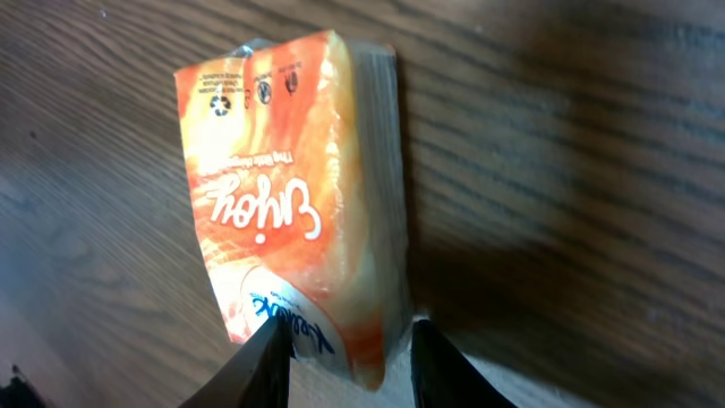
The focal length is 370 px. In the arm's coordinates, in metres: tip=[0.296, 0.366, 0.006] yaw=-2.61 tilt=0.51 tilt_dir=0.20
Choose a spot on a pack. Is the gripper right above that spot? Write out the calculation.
Pack: at (299, 204)
Where the gripper would land: (358, 337)
Gap right in the image: about -0.005 m
Gap up in the image: about 0.039 m
Image right, in the arm's axes = (cos(yaw), sin(yaw)) = (cos(-2.61), sin(-2.61)) = (-0.862, -0.507)
Image up, in the arm's axes = (-sin(yaw), cos(yaw)) = (0.507, -0.862)
Move = gap right * image right + gap up * image up = -0.005 * (-0.862, -0.507) + 0.039 * (0.507, -0.862) = (0.024, -0.031) m
New position = tip + move = (0.296, 0.366) + (0.024, -0.031) = (0.320, 0.335) m
Length of the move = sqrt(0.024^2 + (-0.031)^2) = 0.039 m
Lined up (within 0.02 m)? 0.039 >= 0.02, so no
